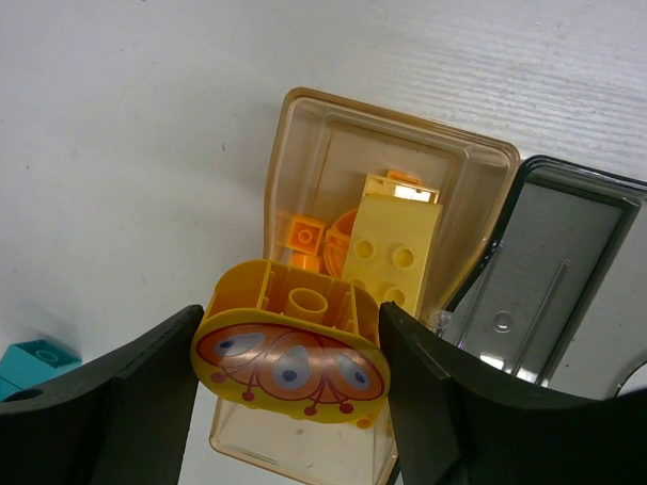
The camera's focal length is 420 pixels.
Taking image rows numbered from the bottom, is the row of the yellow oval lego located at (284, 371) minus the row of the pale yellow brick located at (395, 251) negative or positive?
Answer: Negative
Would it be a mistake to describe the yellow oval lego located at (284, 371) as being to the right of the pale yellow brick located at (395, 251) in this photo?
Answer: Yes
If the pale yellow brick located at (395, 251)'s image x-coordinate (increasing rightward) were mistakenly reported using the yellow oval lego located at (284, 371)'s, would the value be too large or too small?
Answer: Too small
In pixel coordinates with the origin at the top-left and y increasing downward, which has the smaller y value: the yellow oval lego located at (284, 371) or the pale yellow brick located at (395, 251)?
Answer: The pale yellow brick
